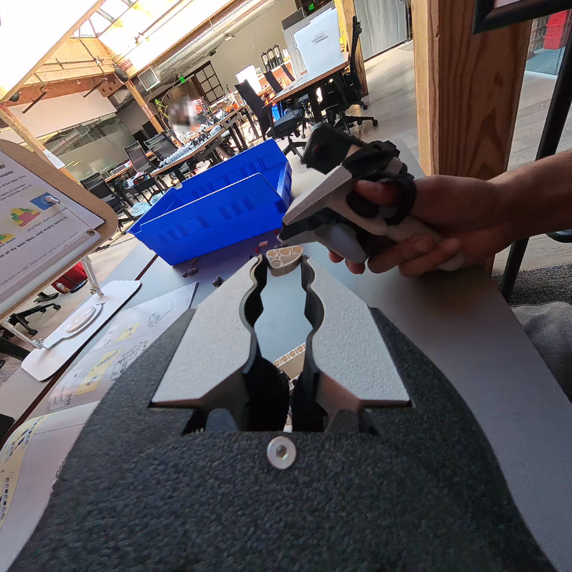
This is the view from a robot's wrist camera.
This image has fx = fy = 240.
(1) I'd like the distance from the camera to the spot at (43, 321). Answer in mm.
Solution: It's about 2796 mm away.
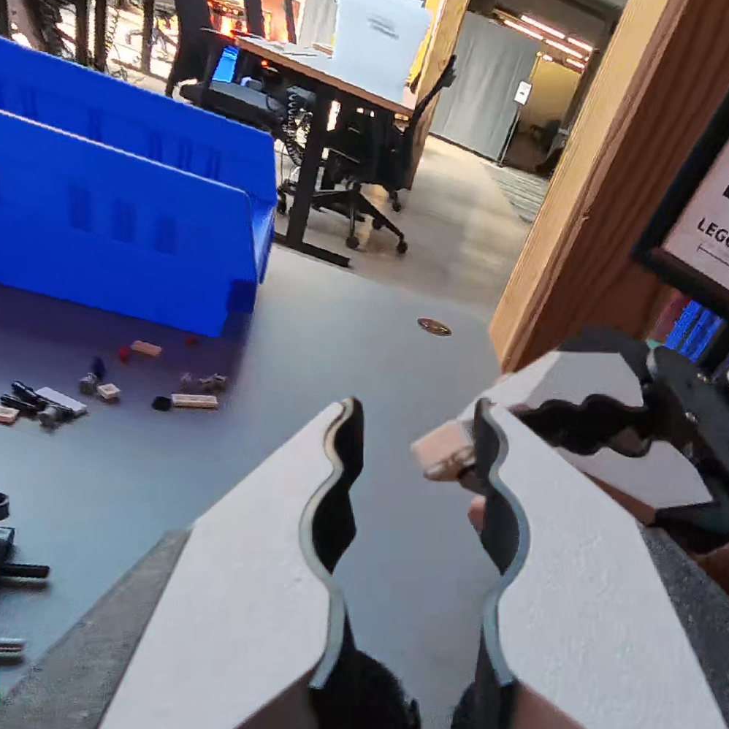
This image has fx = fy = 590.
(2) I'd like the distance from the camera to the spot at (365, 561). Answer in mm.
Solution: It's about 273 mm away.
